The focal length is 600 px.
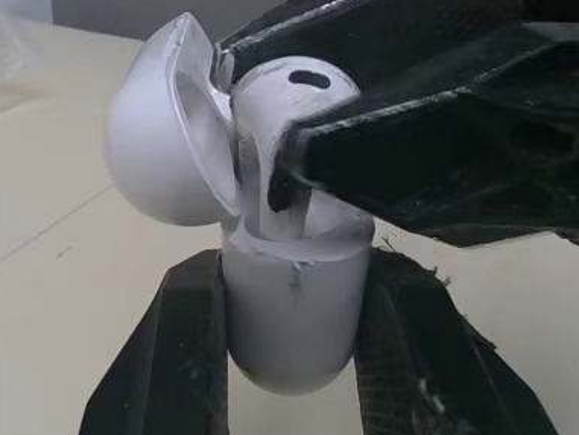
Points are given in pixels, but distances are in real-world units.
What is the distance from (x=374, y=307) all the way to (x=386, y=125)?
26 millimetres

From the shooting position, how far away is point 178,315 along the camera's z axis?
0.07 meters

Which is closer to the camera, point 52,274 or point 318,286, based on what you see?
point 318,286

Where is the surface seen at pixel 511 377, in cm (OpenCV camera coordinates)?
(2.4, 1.7, 6.6)

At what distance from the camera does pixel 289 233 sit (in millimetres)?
74

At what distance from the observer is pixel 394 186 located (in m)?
0.07

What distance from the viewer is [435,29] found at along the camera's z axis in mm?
95

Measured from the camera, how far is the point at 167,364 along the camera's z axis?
64 mm

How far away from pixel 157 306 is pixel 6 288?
23.6 centimetres

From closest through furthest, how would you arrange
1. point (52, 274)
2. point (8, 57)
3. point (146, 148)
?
point (146, 148) → point (52, 274) → point (8, 57)

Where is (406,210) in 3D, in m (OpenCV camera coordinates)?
(0.014, -0.001, 0.074)

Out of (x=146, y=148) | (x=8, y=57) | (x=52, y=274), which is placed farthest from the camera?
(x=8, y=57)

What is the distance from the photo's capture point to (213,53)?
81 millimetres

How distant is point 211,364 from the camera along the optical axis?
0.07 meters

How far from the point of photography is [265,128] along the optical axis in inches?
2.84

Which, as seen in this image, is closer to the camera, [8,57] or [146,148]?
[146,148]

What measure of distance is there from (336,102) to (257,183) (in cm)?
1.4

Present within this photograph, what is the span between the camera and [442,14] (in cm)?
9.5

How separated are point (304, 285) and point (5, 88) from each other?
1.652 ft

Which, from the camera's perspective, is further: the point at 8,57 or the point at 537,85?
the point at 8,57

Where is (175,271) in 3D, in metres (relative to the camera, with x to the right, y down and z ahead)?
(-0.016, 0.007, 0.082)
